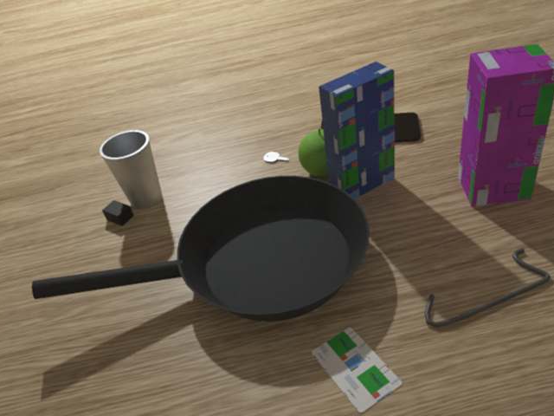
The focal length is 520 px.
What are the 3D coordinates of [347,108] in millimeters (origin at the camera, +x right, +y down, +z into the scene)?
(87, -122, 643)

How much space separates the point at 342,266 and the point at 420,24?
724 millimetres

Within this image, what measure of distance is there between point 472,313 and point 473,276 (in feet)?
0.192

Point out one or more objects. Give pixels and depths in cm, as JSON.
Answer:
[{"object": "cup", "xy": [133, 167], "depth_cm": 73.6}, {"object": "box", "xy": [505, 122], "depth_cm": 60.9}]

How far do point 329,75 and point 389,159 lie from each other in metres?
0.355

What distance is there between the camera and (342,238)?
680mm

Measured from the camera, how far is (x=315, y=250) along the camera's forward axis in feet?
2.200

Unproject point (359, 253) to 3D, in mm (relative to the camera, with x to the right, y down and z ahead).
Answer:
(98, 54, 617)

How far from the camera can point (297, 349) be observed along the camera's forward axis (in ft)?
1.866

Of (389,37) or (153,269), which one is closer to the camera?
(153,269)

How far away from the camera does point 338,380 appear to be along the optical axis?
53.3 cm

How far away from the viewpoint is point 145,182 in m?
0.763

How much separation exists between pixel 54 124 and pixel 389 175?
2.257 ft

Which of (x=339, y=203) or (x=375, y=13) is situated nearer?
(x=339, y=203)

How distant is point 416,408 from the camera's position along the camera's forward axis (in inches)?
19.69

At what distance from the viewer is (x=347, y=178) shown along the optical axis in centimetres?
70.9

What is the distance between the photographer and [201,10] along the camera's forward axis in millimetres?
1411

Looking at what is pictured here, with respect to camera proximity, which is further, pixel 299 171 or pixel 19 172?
pixel 19 172
